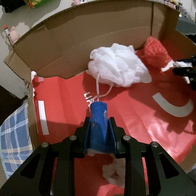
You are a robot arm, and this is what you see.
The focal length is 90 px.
**Question:** How far is point (29, 145) beyond the fluffy white scrap @ (113, 173) as seen from the camera in cm? Roughly is fine. Answer in JSON.
**Answer:** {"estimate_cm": 5}

**Question:** How long would a straight line from the fluffy white scrap @ (113, 173) to the open cardboard box @ (84, 33) be in cm? Roughly is fine. Answer in JSON.
**Answer:** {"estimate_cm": 23}

**Question:** How much farther from the viewer is point (102, 38) than the open cardboard box @ (84, 33) in cm? Roughly is fine. Answer in JSON.
**Answer:** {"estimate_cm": 2}

**Question:** Camera distance of point (136, 126) in cm? Roughly is fine. Answer in JSON.
**Answer:** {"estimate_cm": 13}

**Question:** Give me the depth of point (52, 127). I need it in cm. Roughly is fine. Answer in JSON.
**Answer:** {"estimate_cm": 13}

